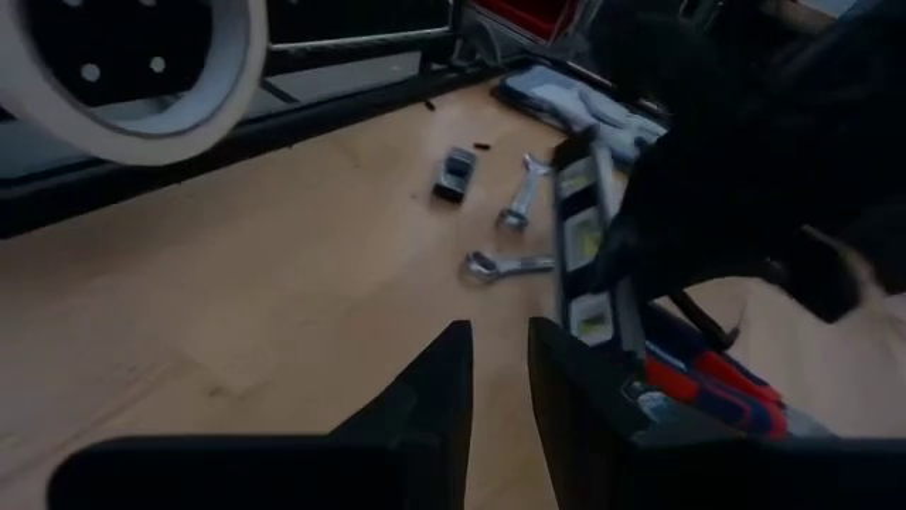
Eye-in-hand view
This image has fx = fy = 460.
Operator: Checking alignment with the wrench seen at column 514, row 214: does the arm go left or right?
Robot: Right.
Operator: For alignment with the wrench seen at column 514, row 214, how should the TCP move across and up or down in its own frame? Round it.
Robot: Right: 3cm, down: 3cm.
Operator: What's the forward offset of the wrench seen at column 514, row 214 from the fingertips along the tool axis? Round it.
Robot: 24cm.
